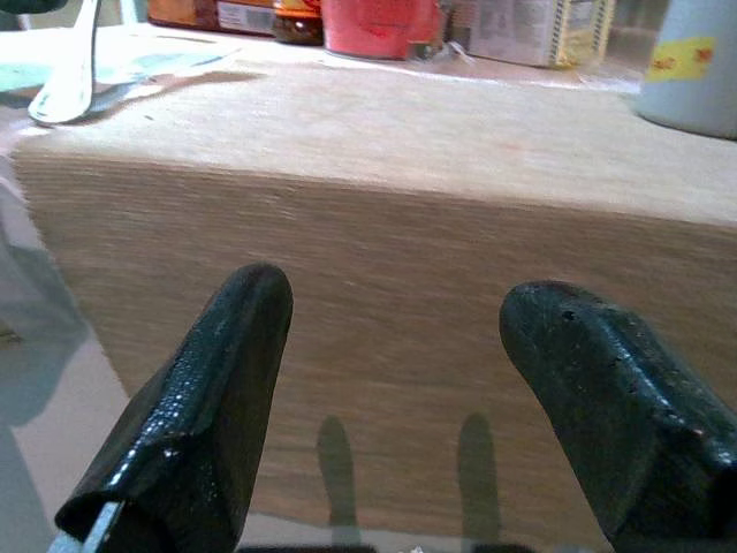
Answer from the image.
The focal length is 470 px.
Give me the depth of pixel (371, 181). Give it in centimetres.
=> approx. 13.9 cm
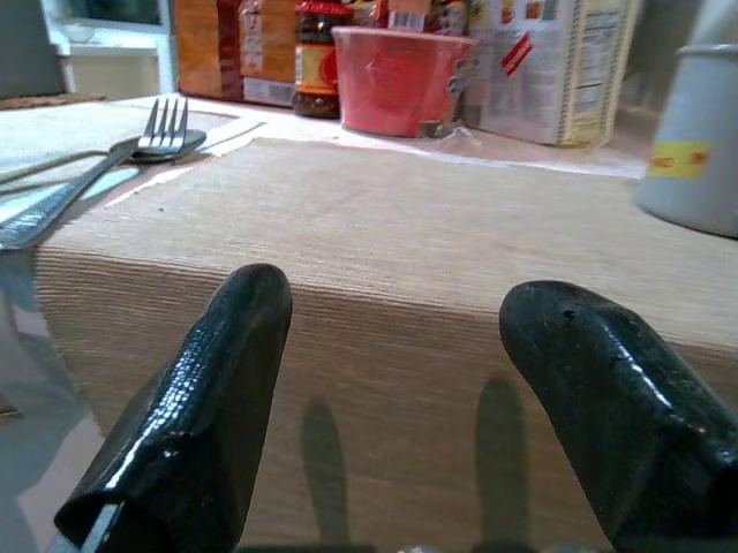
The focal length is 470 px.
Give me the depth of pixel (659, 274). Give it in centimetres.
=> approx. 16.9 cm
